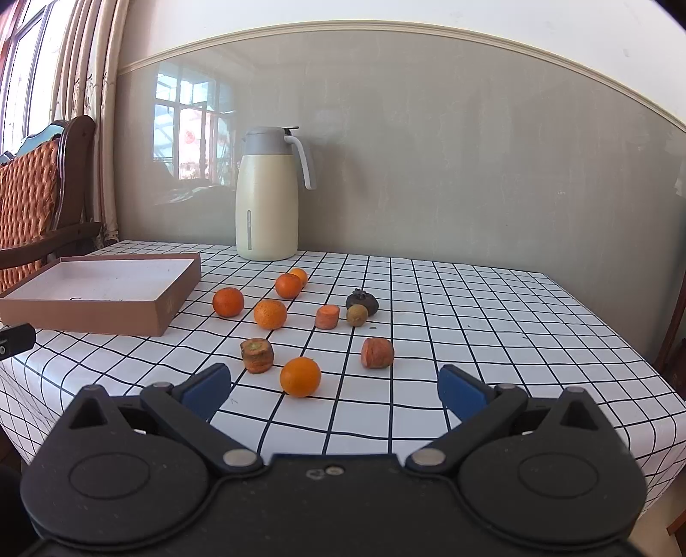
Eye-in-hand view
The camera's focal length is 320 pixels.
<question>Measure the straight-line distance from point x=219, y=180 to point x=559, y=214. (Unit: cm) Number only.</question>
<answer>86.1</answer>
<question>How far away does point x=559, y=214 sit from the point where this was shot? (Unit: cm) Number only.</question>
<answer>63.1</answer>
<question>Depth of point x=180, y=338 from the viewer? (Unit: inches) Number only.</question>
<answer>13.6</answer>
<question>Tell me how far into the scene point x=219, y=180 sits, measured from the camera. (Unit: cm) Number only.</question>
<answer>74.5</answer>
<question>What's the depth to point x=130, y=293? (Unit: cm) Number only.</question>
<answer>45.0</answer>
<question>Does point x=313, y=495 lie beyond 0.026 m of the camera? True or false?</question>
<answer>true</answer>
